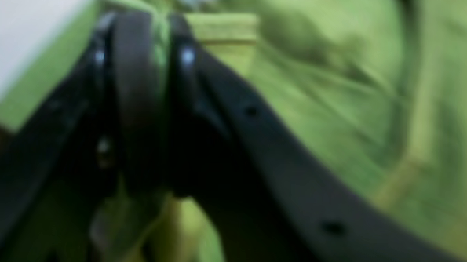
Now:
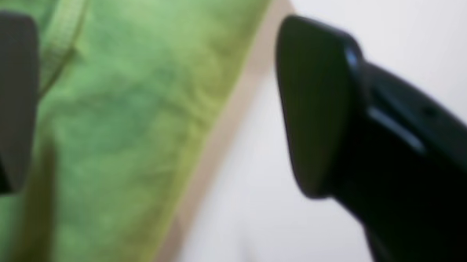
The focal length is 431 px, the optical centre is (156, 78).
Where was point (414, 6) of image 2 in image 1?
out of view
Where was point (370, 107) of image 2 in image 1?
on the gripper
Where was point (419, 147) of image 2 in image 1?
on the gripper
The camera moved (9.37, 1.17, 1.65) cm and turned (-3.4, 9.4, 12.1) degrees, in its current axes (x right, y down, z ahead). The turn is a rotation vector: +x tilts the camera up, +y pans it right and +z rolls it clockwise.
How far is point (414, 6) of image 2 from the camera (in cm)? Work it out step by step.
Match in image 1: out of view, so can't triangulate
Depth ≈ 21.1 cm
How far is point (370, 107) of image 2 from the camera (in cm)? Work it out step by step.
Match in image 1: it moves with the camera, so can't triangulate
Depth ≈ 7.0 cm
